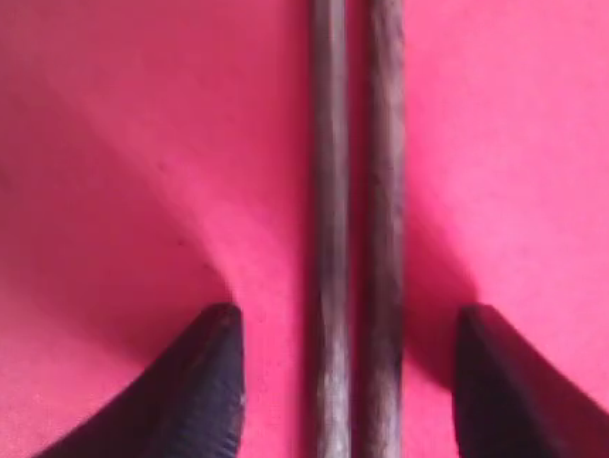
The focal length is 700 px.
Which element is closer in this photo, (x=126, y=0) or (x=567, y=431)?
(x=567, y=431)

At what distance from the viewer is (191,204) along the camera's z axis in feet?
0.411

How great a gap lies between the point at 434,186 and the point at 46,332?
7.4 cm

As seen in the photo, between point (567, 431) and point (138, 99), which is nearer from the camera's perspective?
point (567, 431)

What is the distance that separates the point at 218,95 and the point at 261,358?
1.92 inches

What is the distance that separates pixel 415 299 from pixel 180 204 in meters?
0.046

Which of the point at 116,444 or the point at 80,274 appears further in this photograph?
the point at 80,274

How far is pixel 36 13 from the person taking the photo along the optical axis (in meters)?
0.117

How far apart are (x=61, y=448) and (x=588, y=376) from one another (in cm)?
9.7

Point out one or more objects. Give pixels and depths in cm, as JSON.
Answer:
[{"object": "red cloth", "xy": [604, 61], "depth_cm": 11.8}]

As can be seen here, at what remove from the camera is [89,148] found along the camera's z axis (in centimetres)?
12.3

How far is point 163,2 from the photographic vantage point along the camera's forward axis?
11.6 cm

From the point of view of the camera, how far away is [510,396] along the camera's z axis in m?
0.089

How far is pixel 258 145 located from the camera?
0.122 meters

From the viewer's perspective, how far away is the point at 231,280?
0.129 m

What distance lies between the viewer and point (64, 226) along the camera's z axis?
126 millimetres

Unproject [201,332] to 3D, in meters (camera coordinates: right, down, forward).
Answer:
(-0.015, 0.015, 0.106)

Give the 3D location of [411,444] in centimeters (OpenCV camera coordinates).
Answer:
(2.0, 4.1, 13.7)
